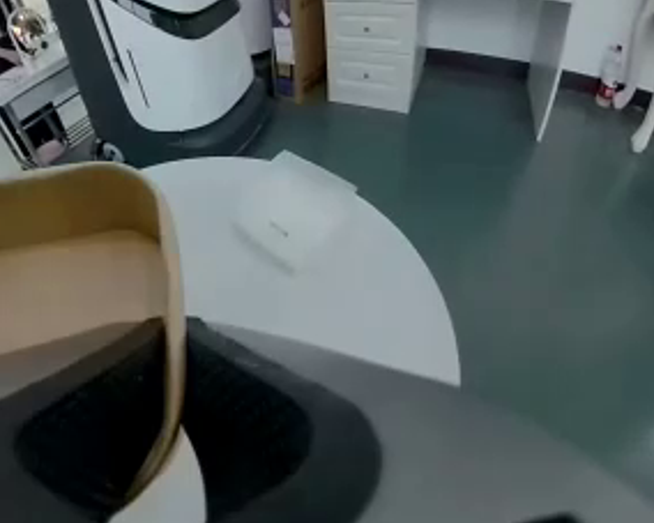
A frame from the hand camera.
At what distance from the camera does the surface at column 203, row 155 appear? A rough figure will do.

around 124 cm

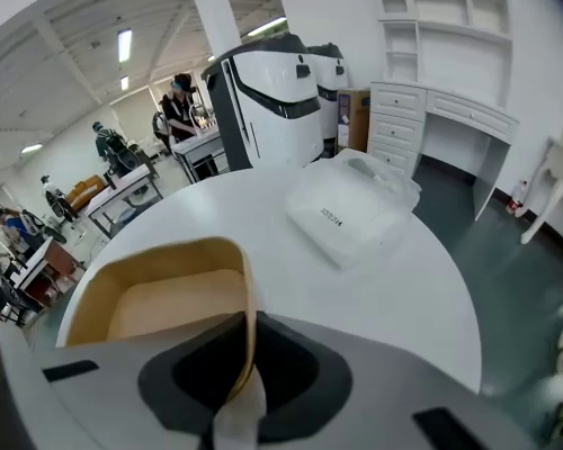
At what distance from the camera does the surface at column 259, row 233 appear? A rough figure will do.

around 19 cm

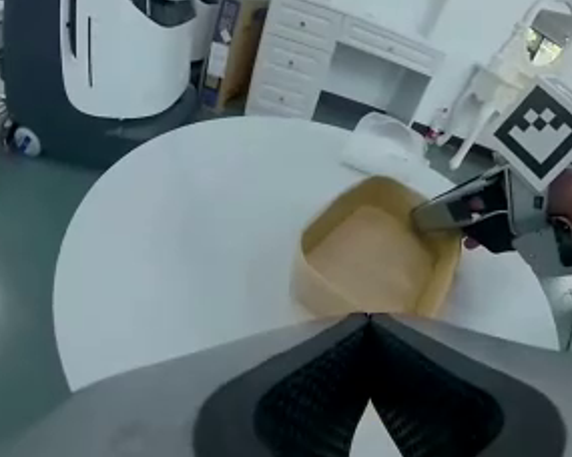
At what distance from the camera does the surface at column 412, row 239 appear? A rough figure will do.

around 30 cm

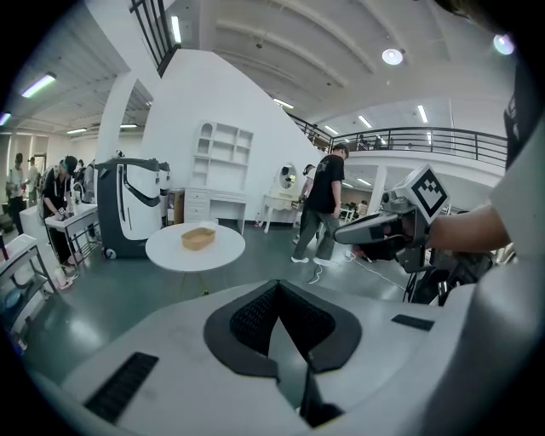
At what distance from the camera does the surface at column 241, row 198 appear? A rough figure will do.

around 213 cm

